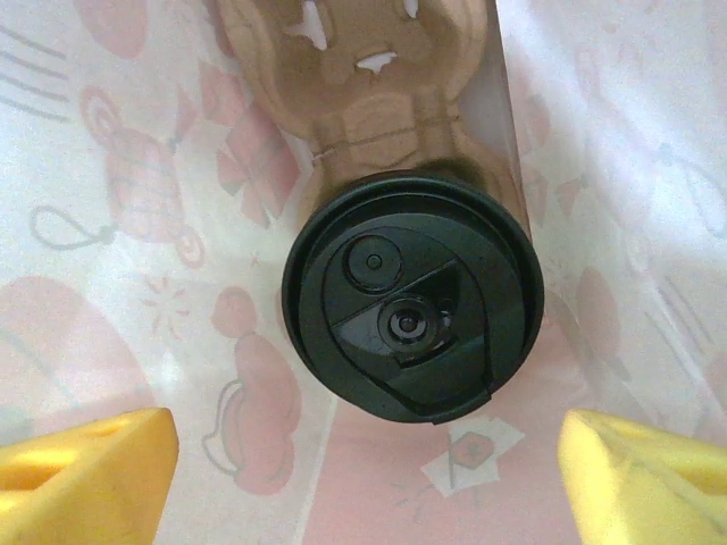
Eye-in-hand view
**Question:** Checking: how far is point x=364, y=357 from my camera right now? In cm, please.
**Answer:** 14.9

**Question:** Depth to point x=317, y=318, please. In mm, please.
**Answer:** 147

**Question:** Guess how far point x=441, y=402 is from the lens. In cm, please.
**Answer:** 15.0

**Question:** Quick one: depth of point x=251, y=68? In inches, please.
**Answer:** 7.6

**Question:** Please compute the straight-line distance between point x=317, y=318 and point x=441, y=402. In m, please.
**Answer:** 0.050

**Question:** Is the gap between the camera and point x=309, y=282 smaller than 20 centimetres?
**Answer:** yes

